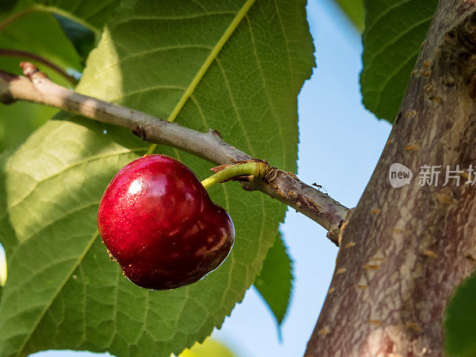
Report the depth value at the ripe red cherry located at (163, 223). Answer in a sentence. The camera is 17.6 centimeters from the ripe red cherry located at (163, 223).
need width of the ripe red cherry located at (163, 223)
Tell me briefly. Approximately 2.4 centimeters.
Width across the green cherry stem located at (236, 172), please. Answer in a sentence. It's about 0.2 centimeters across.
